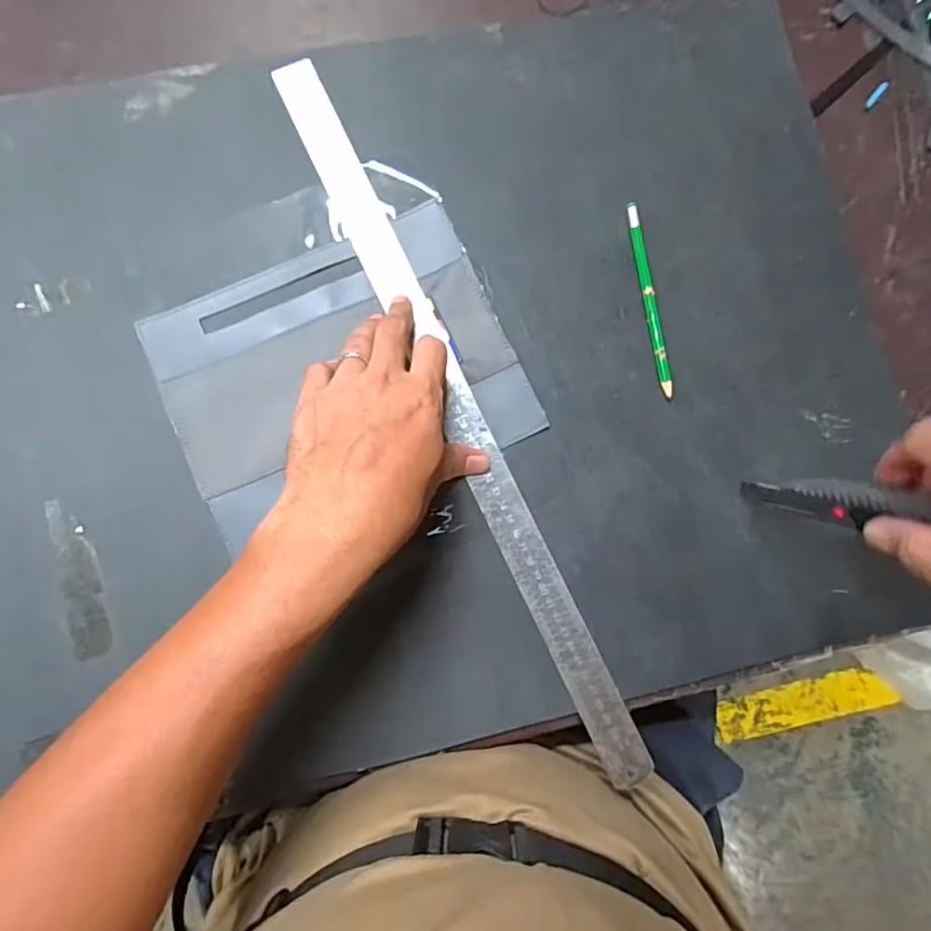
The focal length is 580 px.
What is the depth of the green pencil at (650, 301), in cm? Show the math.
Opposite edges: (630, 202), (669, 400)
True size parallel to the image plane ≈ 13.8 cm
Apparent size = √((669 − 630)² + (400 − 202)²) = 202 px
Distance from the camera = focal length × true size / apparent size = 580 × 13.8 / 202 = 39.6 cm
